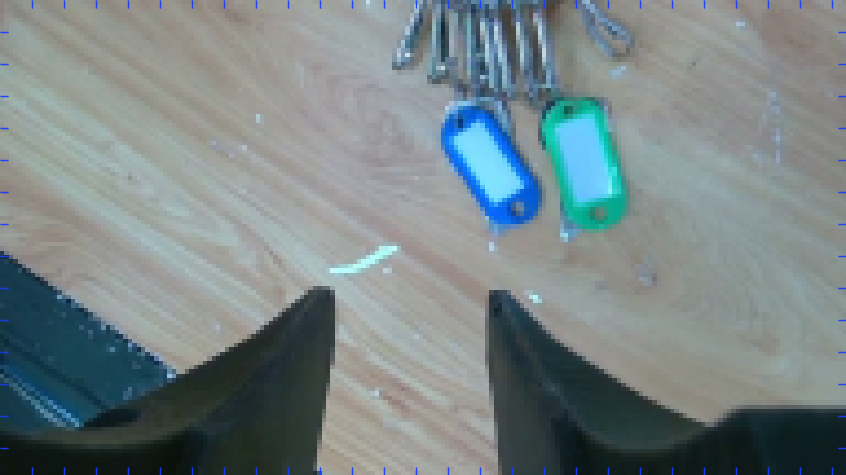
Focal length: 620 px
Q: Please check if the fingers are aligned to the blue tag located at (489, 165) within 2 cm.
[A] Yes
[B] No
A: [B] No
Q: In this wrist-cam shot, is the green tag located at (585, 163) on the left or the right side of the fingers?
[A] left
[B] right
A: [B] right
